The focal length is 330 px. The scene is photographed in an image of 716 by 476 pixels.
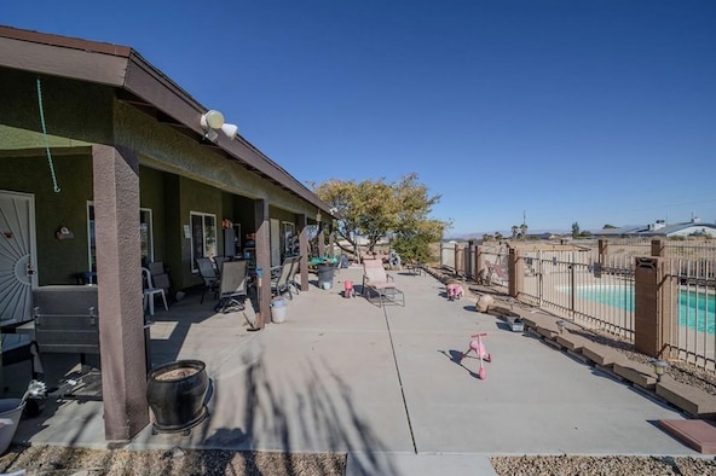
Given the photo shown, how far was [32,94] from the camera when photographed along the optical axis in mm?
2658

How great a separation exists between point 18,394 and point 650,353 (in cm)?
773

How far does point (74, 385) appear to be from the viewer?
3246 millimetres

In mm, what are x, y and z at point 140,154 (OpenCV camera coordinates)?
(-1988, -767, 3031)

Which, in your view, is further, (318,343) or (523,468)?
(318,343)

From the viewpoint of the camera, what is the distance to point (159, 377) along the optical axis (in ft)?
9.56

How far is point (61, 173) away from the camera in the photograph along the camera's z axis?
598cm

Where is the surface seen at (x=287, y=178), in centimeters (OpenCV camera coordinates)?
(-158, -133, 740)

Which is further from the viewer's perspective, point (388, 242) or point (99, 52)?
point (388, 242)

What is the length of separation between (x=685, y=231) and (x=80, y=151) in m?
85.3

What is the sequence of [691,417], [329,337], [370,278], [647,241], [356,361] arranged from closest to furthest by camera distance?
[691,417] < [356,361] < [329,337] < [370,278] < [647,241]

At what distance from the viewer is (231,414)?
122 inches

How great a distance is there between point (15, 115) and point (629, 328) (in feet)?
29.5

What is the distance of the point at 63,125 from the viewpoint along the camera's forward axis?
2637mm

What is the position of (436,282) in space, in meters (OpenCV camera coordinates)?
(3.01, 1.71, 12.73)

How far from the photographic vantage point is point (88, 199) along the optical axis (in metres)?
6.48

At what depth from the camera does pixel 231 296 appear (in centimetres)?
750

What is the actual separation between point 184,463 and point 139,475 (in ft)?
0.93

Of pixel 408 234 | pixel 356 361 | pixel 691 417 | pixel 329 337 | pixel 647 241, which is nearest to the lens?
pixel 691 417

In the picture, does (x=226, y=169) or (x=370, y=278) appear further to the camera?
(x=370, y=278)

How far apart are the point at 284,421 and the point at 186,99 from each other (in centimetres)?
319

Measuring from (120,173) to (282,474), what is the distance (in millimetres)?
2629

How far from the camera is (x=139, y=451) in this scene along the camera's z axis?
2601mm
